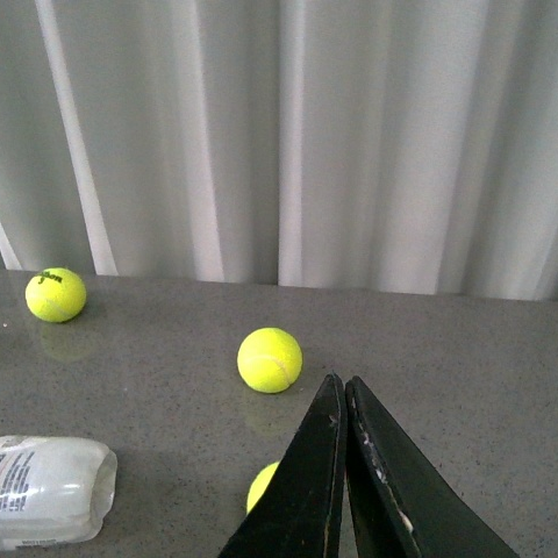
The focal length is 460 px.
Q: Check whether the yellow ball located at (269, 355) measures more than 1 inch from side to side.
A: Yep
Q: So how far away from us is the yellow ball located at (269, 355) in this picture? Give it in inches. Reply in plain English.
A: The distance from the camera to the yellow ball located at (269, 355) is 18.3 inches.
